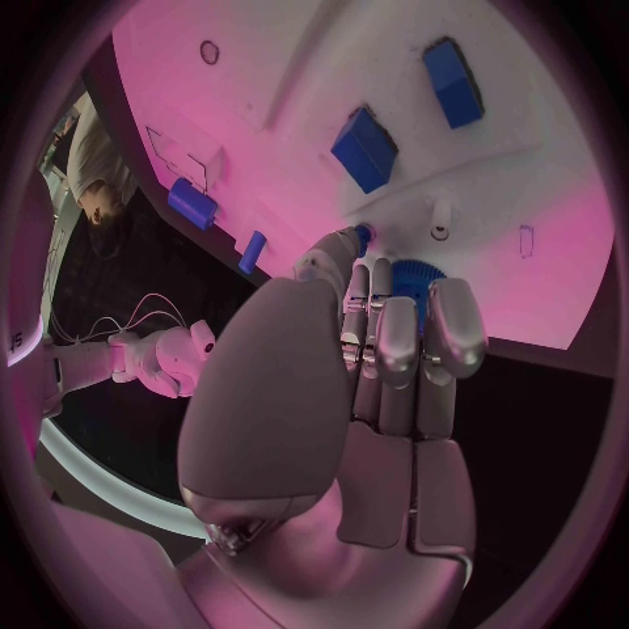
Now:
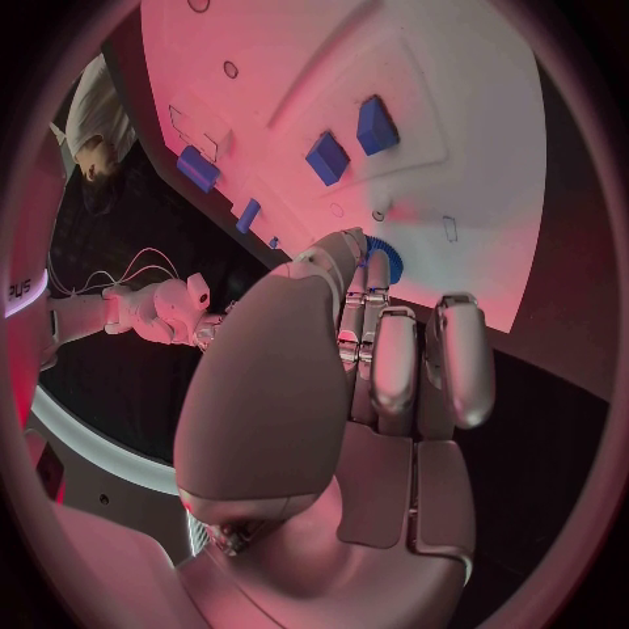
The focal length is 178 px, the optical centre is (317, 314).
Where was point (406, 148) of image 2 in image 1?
[491, 126]
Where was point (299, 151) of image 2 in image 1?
[316, 151]
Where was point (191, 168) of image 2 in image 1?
[184, 203]
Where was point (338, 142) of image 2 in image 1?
[379, 122]
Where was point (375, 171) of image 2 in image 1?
[436, 166]
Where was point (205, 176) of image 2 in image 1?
[199, 210]
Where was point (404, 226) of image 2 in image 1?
[464, 244]
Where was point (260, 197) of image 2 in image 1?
[265, 228]
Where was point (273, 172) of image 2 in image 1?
[279, 193]
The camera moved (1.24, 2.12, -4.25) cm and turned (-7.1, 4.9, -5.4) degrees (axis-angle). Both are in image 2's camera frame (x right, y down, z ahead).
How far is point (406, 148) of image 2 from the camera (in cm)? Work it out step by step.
Match in image 1: (491, 126)
Lens distortion: too large to triangulate
Depth: about 6.8 cm
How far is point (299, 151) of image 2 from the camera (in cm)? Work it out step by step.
Match in image 1: (316, 151)
Lens distortion: too large to triangulate
Depth: about 10.8 cm
